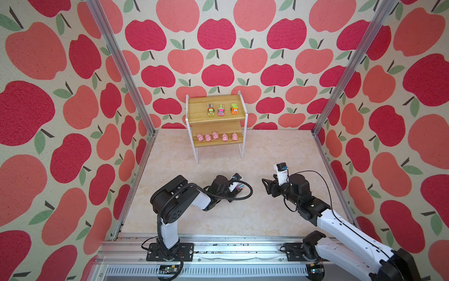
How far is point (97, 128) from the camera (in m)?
0.743
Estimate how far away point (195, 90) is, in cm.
104.0
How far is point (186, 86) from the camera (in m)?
1.023
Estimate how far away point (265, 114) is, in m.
1.174
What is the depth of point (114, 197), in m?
0.869
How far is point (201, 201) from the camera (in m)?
0.653
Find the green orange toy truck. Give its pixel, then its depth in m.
(234, 109), 0.832 m
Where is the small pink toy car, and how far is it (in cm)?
(221, 112), 82.4 cm
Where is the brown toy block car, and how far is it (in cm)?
(211, 110), 82.1 cm
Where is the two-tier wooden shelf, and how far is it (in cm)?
(212, 122), 81.6 cm
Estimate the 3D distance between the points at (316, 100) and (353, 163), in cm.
43.4
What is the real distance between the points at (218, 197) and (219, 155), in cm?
35.3
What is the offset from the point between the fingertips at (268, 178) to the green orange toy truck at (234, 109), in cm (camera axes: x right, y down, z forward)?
-16.3, -33.4, 0.4
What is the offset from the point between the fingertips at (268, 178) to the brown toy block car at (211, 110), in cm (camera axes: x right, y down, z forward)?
-27.4, -32.7, -0.6
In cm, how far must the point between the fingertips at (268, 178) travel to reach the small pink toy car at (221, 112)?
38.8
